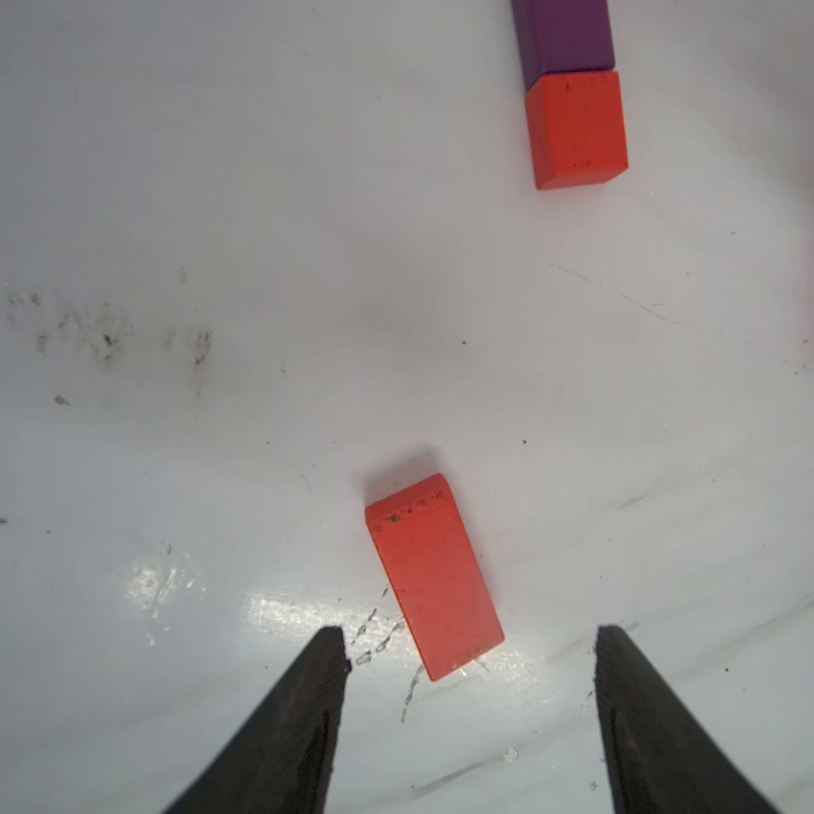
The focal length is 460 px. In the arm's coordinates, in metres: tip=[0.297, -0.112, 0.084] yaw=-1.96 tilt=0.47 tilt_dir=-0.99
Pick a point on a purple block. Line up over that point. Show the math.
Purple block: pixel (564, 35)
Going straight down, the gripper lands at: (423, 543)
Offset right in the picture ≈ 0.047 m
Offset up in the picture ≈ 0.156 m
Picture right, in the arm's axes = (cos(yaw), sin(yaw)) = (cos(-1.96), sin(-1.96)) = (-0.379, -0.925)
Picture up, in the arm's axes = (-sin(yaw), cos(yaw)) = (0.925, -0.379)
Move = offset right × picture right + offset up × picture up = 0.047 × (-0.379, -0.925) + 0.156 × (0.925, -0.379) = (0.126, -0.103) m
Goal = tip + move = (0.297, -0.112) + (0.126, -0.103) = (0.423, -0.215) m
Distance to move = √(0.126² + (-0.103)²) = 0.163 m
Lined up before the move (within 0.02 m)? 0.163 ≥ 0.02, so no
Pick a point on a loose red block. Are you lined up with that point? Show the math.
Loose red block: pixel (434, 574)
Going straight down, the gripper lands at: (423, 543)
Offset right in the picture ≈ 0.003 m
Offset up in the picture ≈ -0.011 m
Picture right, in the arm's axes = (cos(yaw), sin(yaw)) = (cos(-1.96), sin(-1.96)) = (-0.379, -0.925)
Picture up, in the arm's axes = (-sin(yaw), cos(yaw)) = (0.925, -0.379)
Move = offset right × picture right + offset up × picture up = 0.003 × (-0.379, -0.925) + (-0.011) × (0.925, -0.379) = (-0.011, 0.001) m
Goal = tip + move = (0.297, -0.112) + (-0.011, 0.001) = (0.286, -0.111) m
Distance to move = √((-0.011)² + 0.001²) = 0.011 m
Lined up (within 0.02 m)? 0.011 < 0.02, so yes
